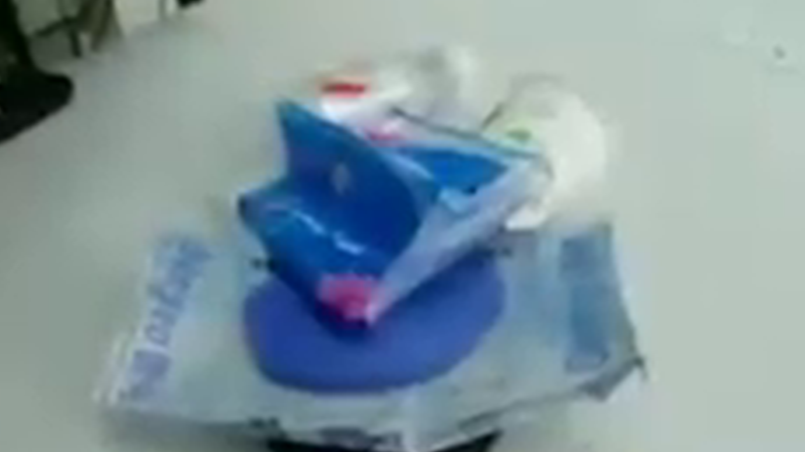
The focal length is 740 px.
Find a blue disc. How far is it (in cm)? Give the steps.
Location: (435, 324)
Endpoints: (249, 343), (499, 313)
Size in the image = sqrt((499 - 249)^2 + (343 - 313)^2) = 252 px
Real size ≈ 10.3 cm
Distance = focal length * real size / size in the image = 740 * 10.3 / 252 = 30.2 cm
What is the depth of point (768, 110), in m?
0.442
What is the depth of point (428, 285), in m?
0.306
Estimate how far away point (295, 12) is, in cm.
67.2
